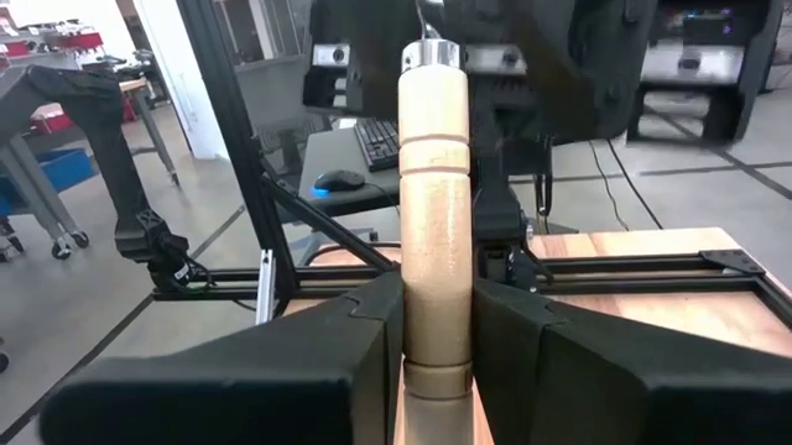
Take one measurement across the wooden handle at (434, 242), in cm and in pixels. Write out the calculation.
Actual size: about 1.7 cm
Opposite edges: (402, 243), (472, 242)
Size in the image = sqrt((472 - 402)^2 + (243 - 242)^2) = 70 px
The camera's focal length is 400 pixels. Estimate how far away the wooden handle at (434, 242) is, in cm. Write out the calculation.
Depth = focal length * actual size / size in the image = 400 * 1.7 / 70 = 9.7 cm
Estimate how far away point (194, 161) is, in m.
4.268
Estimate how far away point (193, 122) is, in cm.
391.8
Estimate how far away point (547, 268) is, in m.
0.661
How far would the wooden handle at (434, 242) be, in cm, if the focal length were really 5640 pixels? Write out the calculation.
Depth = focal length * actual size / size in the image = 5640 * 1.7 / 70 = 137.0 cm
